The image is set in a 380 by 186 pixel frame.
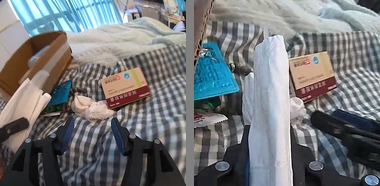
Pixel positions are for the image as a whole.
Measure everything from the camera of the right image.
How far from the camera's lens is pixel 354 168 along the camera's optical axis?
220 millimetres

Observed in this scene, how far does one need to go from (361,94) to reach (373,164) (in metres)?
0.247

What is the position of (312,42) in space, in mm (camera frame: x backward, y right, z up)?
(-354, 52, 99)

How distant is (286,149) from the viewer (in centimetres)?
8.3

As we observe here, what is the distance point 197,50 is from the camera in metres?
0.103

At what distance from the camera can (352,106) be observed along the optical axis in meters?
0.332

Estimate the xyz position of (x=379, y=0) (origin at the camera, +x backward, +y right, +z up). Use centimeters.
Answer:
(-157.8, 99.4, 93.1)

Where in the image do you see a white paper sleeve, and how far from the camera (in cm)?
(271,106), 9.2 cm

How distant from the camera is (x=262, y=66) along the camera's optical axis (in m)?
0.110

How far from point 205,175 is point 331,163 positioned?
187mm

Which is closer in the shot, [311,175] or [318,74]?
[311,175]

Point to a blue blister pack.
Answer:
[211, 73]

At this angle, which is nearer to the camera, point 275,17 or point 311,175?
point 311,175

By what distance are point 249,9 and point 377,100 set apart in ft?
0.997

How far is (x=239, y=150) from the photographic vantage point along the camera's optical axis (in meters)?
0.095

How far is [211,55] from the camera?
0.228 metres

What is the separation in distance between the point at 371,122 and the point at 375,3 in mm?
1863

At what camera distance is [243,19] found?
11.75 inches

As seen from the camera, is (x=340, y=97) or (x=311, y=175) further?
(x=340, y=97)
